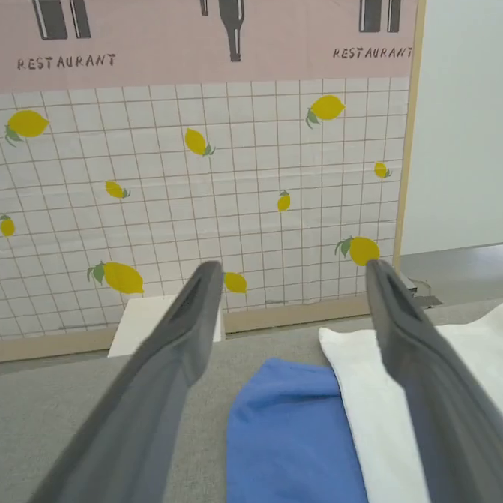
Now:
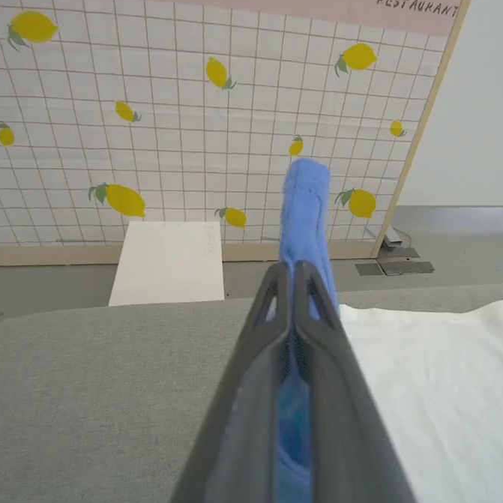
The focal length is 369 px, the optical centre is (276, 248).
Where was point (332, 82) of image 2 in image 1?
[306, 134]
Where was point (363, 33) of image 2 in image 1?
[327, 85]
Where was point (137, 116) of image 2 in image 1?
[127, 192]
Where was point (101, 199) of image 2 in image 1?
[100, 278]
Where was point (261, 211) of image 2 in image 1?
[260, 272]
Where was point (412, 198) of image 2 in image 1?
[421, 244]
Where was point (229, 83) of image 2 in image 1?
[208, 150]
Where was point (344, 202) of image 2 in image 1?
[344, 251]
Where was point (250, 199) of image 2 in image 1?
[247, 261]
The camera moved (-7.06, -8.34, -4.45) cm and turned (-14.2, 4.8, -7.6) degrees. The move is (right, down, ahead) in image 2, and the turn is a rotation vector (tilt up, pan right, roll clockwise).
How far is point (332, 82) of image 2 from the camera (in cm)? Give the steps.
Match in image 1: (306, 134)
Lens distortion: small
With the camera's turn undone = (306, 134) rotated by (14.2, -4.8, 7.6) degrees = (300, 28)
Shift in y = 28 − 82 = -54 px
Pixels from centre = 28 − 248 = -220 px
Depth = (focal length × move down − pixels from centre × move ahead) / shift = (369 × (-8.34) − (-220) × (-4.45)) / (-54) = (-3077.46 − 979) / (-54) = -4056.46 / (-54) = 75.1 cm
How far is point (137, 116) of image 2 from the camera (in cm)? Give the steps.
Match in image 1: (127, 192)
Lens distortion: small
With the camera's turn undone = (127, 192) rotated by (14.2, -4.8, 7.6) degrees = (92, 64)
Shift in y = 64 − 116 = -52 px
Pixels from centre = 64 − 248 = -184 px
Depth = (focal length × move down − pixels from centre × move ahead) / shift = (369 × (-8.34) − (-184) × (-4.45)) / (-52) = (-3077.46 − 818.8) / (-52) = -3896.26 / (-52) = 74.9 cm
